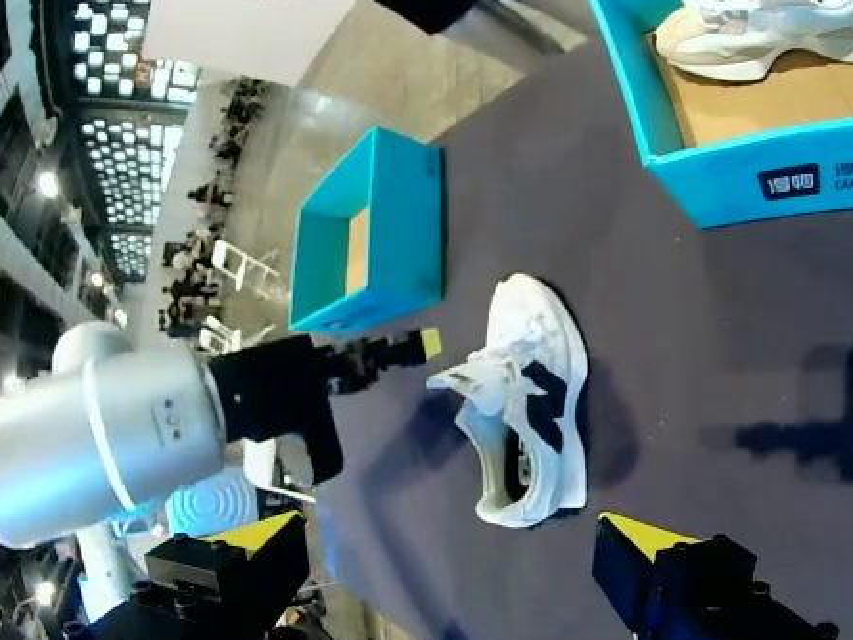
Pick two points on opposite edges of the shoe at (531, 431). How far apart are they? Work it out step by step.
Physical span ≈ 22.4 cm
Edge pixels: (489, 323), (562, 510)
Apparent span = √((562 - 489)² + (510 - 323)²) = 201 px
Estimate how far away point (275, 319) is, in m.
4.004
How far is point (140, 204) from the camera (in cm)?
544.7
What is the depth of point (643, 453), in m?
0.383
